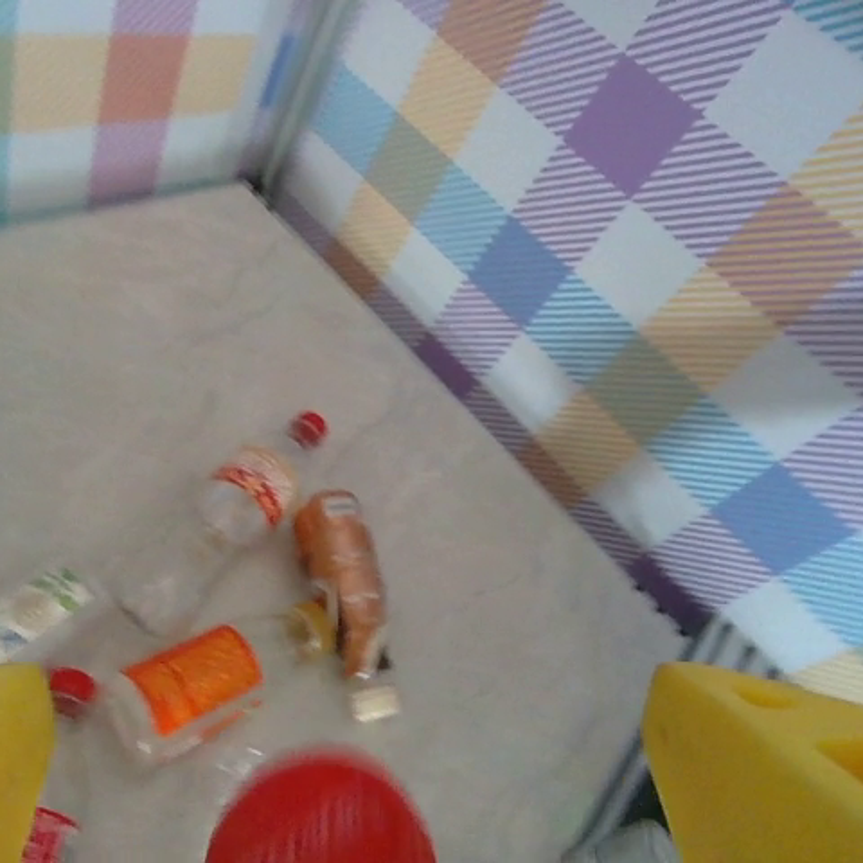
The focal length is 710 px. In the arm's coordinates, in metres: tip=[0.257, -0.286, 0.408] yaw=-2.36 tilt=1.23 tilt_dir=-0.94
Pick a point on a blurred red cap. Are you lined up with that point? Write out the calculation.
Blurred red cap: pixel (317, 824)
Going straight down, the gripper lands: below the picture
Gap right in the picture ≈ -0.001 m
Gap up in the picture ≈ -0.013 m, ignoring height (the point only appears above the landing spot because of the viewpoint)
Picture right, in the arm's axes = (cos(yaw), sin(yaw)) = (cos(-2.36), sin(-2.36)) = (-0.710, -0.704)
Picture up, in the arm's axes = (-sin(yaw), cos(yaw)) = (0.704, -0.710)
Move = gap right · picture right + gap up · picture up = -0.001 · (-0.710, -0.704) + (-0.013) · (0.704, -0.710) = (-0.008, 0.010) m
Target = tip + move = (0.257, -0.286) + (-0.008, 0.010) = (0.249, -0.276) m
Length of the move = √((-0.008)² + 0.010²) = 0.013 m
Lined up (within 0.02 m)? 0.013 < 0.02, so yes
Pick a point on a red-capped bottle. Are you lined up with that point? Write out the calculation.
Red-capped bottle: pixel (249, 495)
Going straight down, the gripper lands: below the picture
Gap right in the picture ≈ 0.063 m
Gap up in the picture ≈ 0.278 m
Picture right, in the arm's axes = (cos(yaw), sin(yaw)) = (cos(-2.36), sin(-2.36)) = (-0.710, -0.704)
Picture up, in the arm's axes = (-sin(yaw), cos(yaw)) = (0.704, -0.710)
Move = gap right · picture right + gap up · picture up = 0.063 · (-0.710, -0.704) + 0.278 · (0.704, -0.710) = (0.151, -0.242) m
Target = tip + move = (0.257, -0.286) + (0.151, -0.242) = (0.408, -0.528) m
Length of the move = √(0.151² + (-0.242)²) = 0.285 m
Lined up (within 0.02 m)? 0.285 ≥ 0.02, so no
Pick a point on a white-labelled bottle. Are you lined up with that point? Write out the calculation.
White-labelled bottle: pixel (11, 621)
Going straight down, the gripper lands: below the picture
Gap right in the picture ≈ -0.064 m
Gap up in the picture ≈ 0.154 m
Picture right, in the arm's axes = (cos(yaw), sin(yaw)) = (cos(-2.36), sin(-2.36)) = (-0.710, -0.704)
Picture up, in the arm's axes = (-sin(yaw), cos(yaw)) = (0.704, -0.710)
Move = gap right · picture right + gap up · picture up = -0.064 · (-0.710, -0.704) + 0.154 · (0.704, -0.710) = (0.154, -0.064) m
Target = tip + move = (0.257, -0.286) + (0.154, -0.064) = (0.411, -0.350) m
Length of the move = √(0.154² + (-0.064)²) = 0.167 m
Lined up (within 0.02 m)? 0.167 ≥ 0.02, so no
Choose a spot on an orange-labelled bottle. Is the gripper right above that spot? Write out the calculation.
Orange-labelled bottle: pixel (191, 680)
Going straight down, the gripper lands: below the picture
Gap right in the picture ≈ 0.041 m
Gap up in the picture ≈ 0.138 m
Picture right, in the arm's axes = (cos(yaw), sin(yaw)) = (cos(-2.36), sin(-2.36)) = (-0.710, -0.704)
Picture up, in the arm's axes = (-sin(yaw), cos(yaw)) = (0.704, -0.710)
Move = gap right · picture right + gap up · picture up = 0.041 · (-0.710, -0.704) + 0.138 · (0.704, -0.710) = (0.068, -0.127) m
Target = tip + move = (0.257, -0.286) + (0.068, -0.127) = (0.325, -0.413) m
Length of the move = √(0.068² + (-0.127)²) = 0.144 m
Lined up (within 0.02 m)? 0.144 ≥ 0.02, so no
